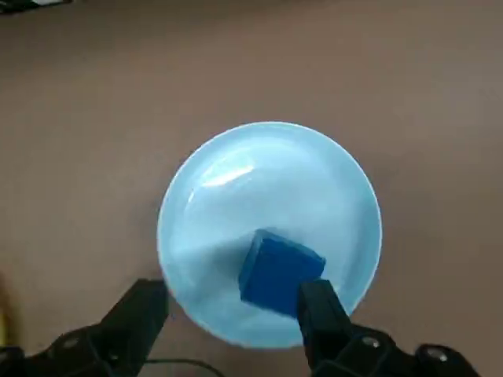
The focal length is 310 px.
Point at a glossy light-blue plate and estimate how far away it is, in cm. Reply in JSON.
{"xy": [276, 172], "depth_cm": 26.5}
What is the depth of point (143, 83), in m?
0.259
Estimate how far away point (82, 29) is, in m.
0.254
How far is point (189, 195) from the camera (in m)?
0.254
